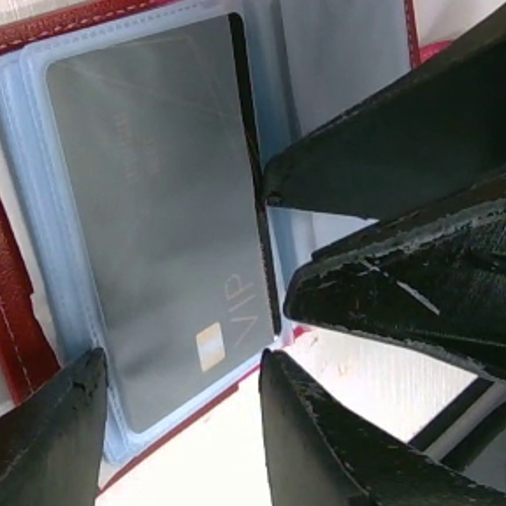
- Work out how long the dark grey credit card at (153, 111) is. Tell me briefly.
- 83 mm end to end.
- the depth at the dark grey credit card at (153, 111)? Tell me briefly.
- I'd say 146 mm.
